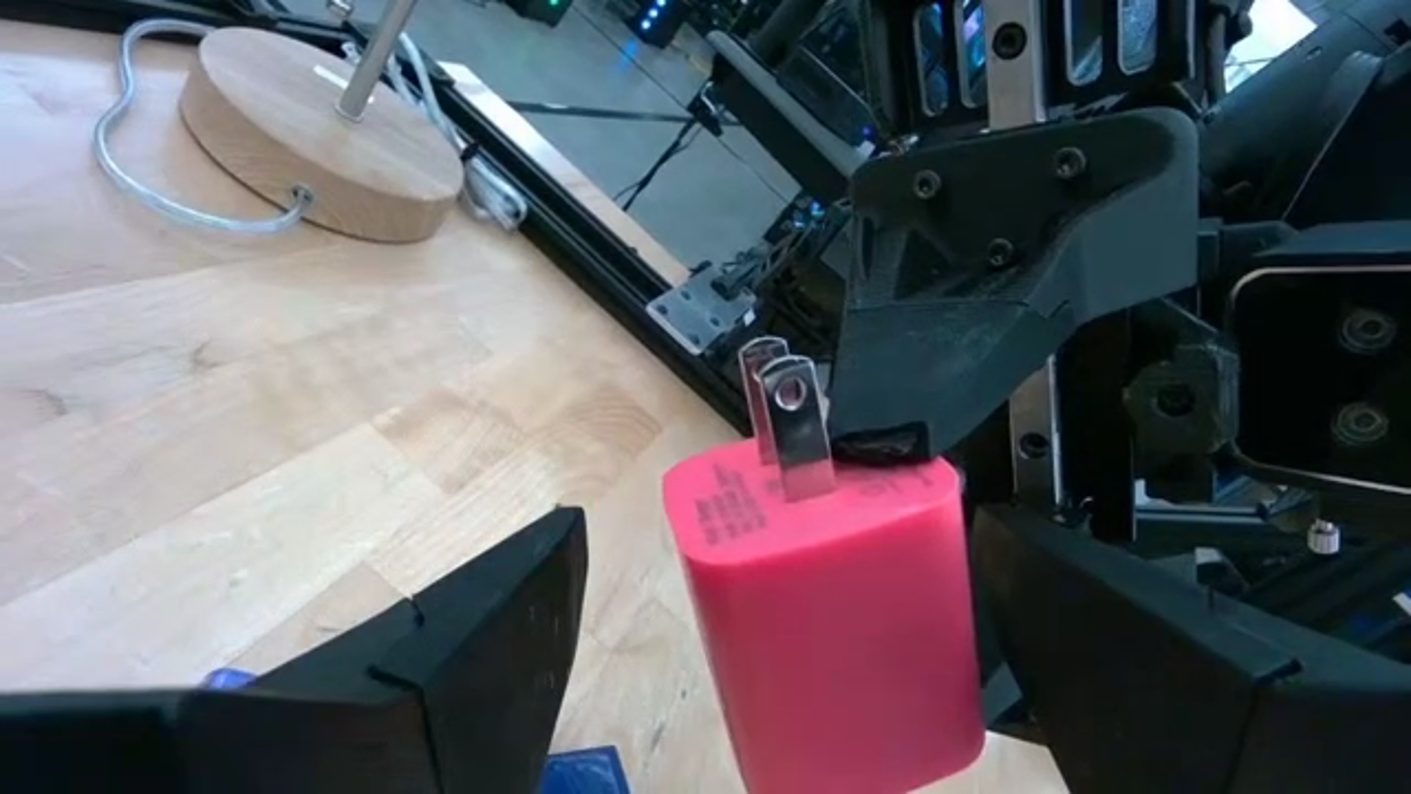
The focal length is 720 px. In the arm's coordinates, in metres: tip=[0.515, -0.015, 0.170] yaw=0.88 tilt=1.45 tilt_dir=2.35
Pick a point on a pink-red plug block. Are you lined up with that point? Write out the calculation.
Pink-red plug block: pixel (827, 607)
Where the gripper would land, going straight down: (777, 528)
Gap right in the image ≈ -0.003 m
Gap up in the image ≈ -0.026 m
Image right, in the arm's axes = (cos(yaw), sin(yaw)) = (cos(0.88), sin(0.88)) = (0.637, 0.771)
Image up, in the arm's axes = (-sin(yaw), cos(yaw)) = (-0.771, 0.637)
Move = gap right * image right + gap up * image up = -0.003 * (0.637, 0.771) + (-0.026) * (-0.771, 0.637) = (0.018, -0.019) m
Target = tip + move = (0.515, -0.015) + (0.018, -0.019) = (0.533, -0.034) m
Distance to move = sqrt(0.018^2 + (-0.019)^2) = 0.026 m
Lined up (within 0.02 m)? 0.026 >= 0.02, so no
